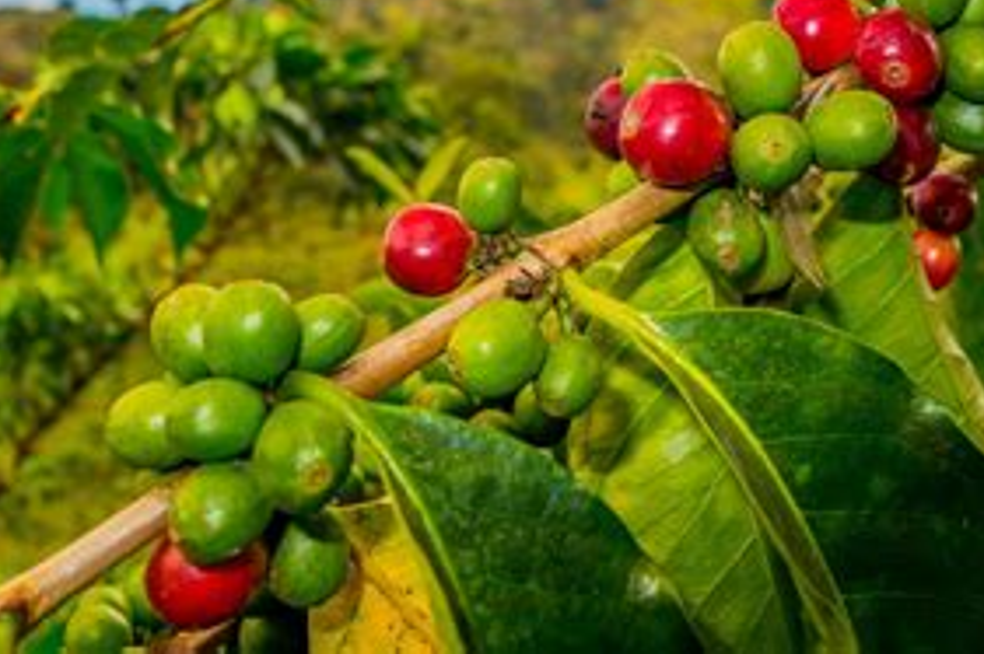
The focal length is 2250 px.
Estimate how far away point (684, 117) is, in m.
0.309
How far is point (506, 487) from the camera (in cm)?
28.0
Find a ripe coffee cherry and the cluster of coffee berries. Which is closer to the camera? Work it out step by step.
Ripe coffee cherry: at (201, 585), depth ~ 28.4 cm
Cluster of coffee berries: at (936, 61), depth ~ 32.8 cm
Depths: 28.4 < 32.8
Closer to the camera: ripe coffee cherry
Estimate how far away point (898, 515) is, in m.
0.297
